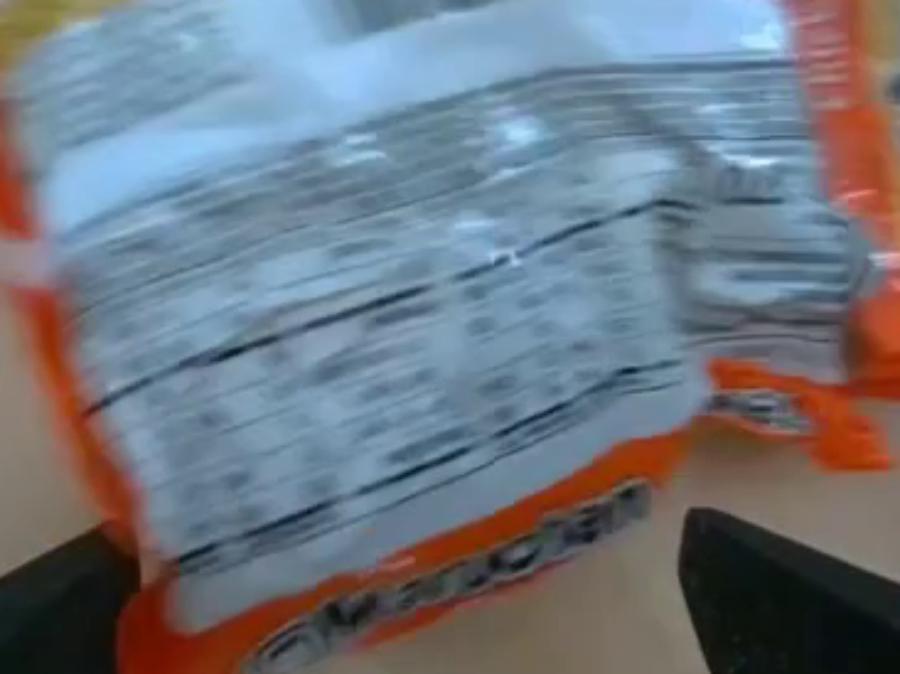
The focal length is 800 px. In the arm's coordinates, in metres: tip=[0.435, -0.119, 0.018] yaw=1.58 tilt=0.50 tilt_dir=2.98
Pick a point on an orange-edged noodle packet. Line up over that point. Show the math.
Orange-edged noodle packet: at (387, 352)
Going straight down, the gripper lands at: (411, 564)
Gap right in the image ≈ -0.006 m
Gap up in the image ≈ 0.025 m
Image right, in the arm's axes = (cos(yaw), sin(yaw)) = (cos(1.58), sin(1.58)) = (-0.009, 1.000)
Image up, in the arm's axes = (-sin(yaw), cos(yaw)) = (-1.000, -0.009)
Move = gap right · image right + gap up · image up = -0.006 · (-0.009, 1.000) + 0.025 · (-1.000, -0.009) = (-0.025, -0.006) m
Goal = tip + move = (0.435, -0.119) + (-0.025, -0.006) = (0.410, -0.125) m
Length of the move = √((-0.025)² + (-0.006)²) = 0.026 m
Lined up to begin with (within 0.02 m)? 0.026 ≥ 0.02, so no
